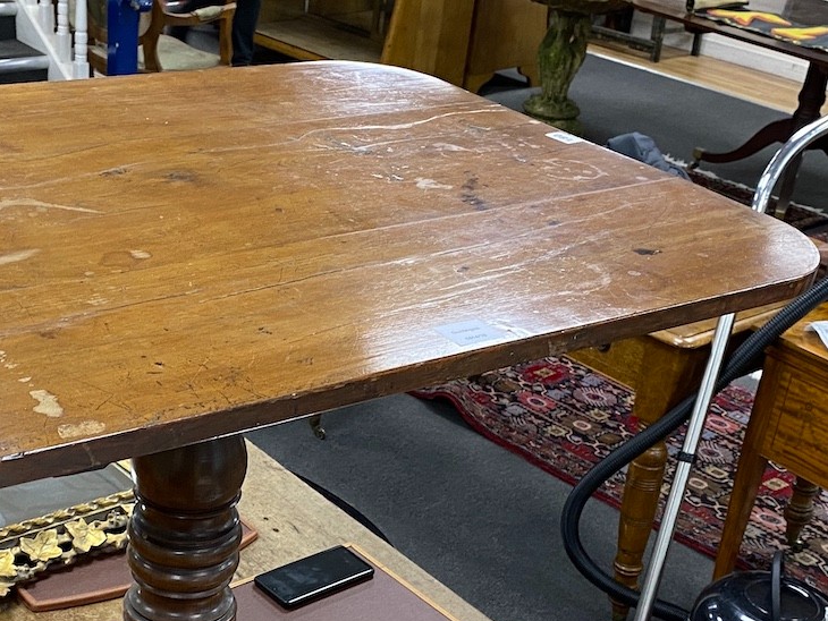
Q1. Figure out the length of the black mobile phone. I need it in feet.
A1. approximately 0.4 feet

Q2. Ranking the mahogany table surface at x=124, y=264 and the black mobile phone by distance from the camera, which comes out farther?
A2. the black mobile phone

